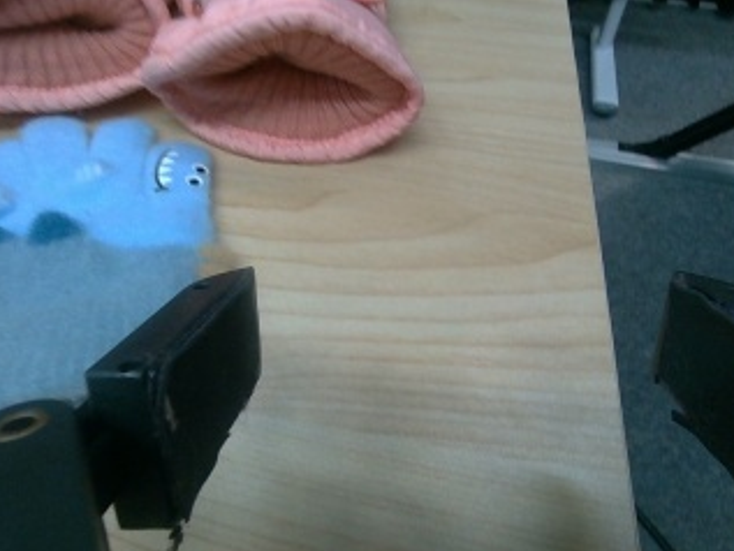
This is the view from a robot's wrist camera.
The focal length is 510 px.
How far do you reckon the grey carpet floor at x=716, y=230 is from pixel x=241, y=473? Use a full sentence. From the grey carpet floor at x=716, y=230 to pixel x=241, y=473 it is 1.222m.
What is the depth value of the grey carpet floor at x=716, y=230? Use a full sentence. The range from the camera to the grey carpet floor at x=716, y=230 is 1.035m.
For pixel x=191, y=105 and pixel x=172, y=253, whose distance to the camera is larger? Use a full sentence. In this photo, of pixel x=191, y=105 and pixel x=172, y=253, the more distant one is pixel x=191, y=105.
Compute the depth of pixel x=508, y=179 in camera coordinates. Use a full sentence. The depth of pixel x=508, y=179 is 0.184m.
